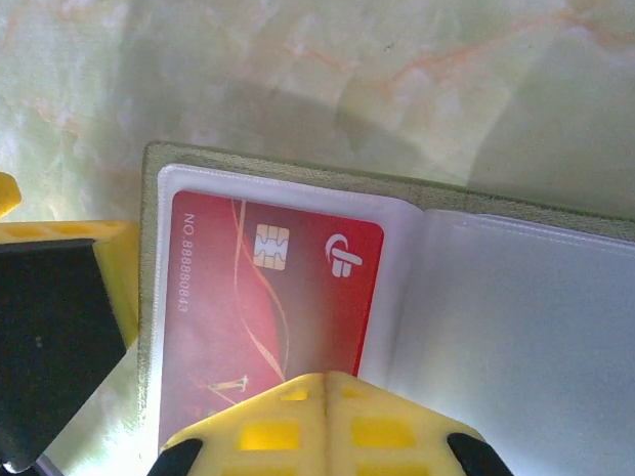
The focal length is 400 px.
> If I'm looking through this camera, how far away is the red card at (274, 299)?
I'd say 0.108 m.
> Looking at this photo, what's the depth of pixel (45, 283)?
That's 0.090 m.
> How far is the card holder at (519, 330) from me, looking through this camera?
Estimated at 0.094 m.
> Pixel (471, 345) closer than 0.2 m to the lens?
Yes.
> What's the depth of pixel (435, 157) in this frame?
0.103 m from the camera.
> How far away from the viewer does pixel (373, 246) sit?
Depth: 0.099 m.
